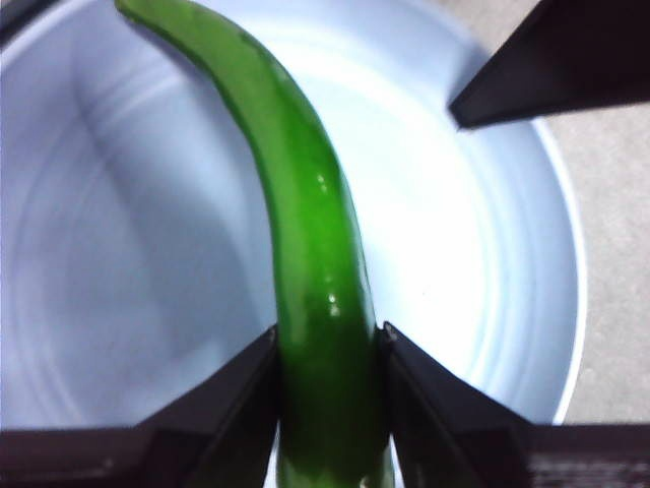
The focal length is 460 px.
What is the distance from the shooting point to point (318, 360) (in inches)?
4.22

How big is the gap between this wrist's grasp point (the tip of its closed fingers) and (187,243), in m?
0.09

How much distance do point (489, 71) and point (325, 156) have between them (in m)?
0.09

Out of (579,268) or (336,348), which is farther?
(579,268)

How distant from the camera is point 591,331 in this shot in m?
0.26

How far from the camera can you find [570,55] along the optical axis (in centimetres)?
14.8

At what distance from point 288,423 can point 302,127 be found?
0.07m

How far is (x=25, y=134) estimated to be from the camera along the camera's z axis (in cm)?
15.9

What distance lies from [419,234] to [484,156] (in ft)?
0.15

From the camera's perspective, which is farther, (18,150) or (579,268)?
(579,268)

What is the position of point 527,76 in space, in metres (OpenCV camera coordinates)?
(0.069, -0.060, 0.164)

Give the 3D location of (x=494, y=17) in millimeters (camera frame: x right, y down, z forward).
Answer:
(102, -143, 292)

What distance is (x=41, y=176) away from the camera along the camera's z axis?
16.2 cm

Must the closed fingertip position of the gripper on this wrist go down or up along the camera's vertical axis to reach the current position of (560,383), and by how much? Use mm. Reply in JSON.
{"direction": "down", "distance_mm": 34}

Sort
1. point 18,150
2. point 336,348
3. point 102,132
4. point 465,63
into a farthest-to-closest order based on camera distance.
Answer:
point 465,63 → point 102,132 → point 18,150 → point 336,348

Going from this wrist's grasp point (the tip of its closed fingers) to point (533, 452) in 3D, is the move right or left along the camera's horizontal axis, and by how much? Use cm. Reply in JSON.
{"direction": "right", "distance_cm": 2.3}

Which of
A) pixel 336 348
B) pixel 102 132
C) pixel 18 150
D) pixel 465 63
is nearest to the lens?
pixel 336 348

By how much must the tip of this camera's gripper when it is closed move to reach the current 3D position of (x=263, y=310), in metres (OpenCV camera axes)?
(-0.029, 0.001, 0.060)

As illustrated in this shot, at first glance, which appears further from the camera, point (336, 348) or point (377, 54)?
point (377, 54)

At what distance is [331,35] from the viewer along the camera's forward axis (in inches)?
7.57

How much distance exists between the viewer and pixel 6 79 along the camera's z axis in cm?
15.3

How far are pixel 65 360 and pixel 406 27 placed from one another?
0.604 feet

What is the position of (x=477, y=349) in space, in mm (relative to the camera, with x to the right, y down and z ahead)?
(66, 48, 212)

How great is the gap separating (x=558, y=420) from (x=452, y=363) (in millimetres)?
50

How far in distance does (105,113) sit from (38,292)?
0.232 ft

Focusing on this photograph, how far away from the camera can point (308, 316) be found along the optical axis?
0.358ft

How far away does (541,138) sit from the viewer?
21.2cm
